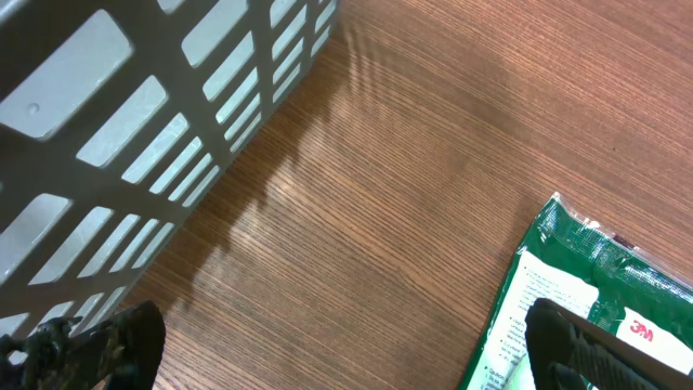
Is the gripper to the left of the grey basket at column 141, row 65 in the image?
No.
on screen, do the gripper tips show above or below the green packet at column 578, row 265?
The gripper tips appear below the green packet at column 578, row 265 in the photo.
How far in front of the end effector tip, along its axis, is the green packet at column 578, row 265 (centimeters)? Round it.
12 cm ahead.
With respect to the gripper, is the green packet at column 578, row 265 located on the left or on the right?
The answer is right.
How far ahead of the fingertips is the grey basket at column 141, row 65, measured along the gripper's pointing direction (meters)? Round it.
The grey basket at column 141, row 65: 0.02 m.
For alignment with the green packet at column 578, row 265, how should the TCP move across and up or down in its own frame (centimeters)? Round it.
It's 15 cm to the right and 7 cm down.
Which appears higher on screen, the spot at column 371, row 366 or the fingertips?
In the camera image, the fingertips appear higher than the spot at column 371, row 366.
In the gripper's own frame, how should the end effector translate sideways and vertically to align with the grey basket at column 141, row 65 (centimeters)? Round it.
Aligning the claw with the grey basket at column 141, row 65 in the gripper's frame takes 5 cm to the left and 6 cm up.
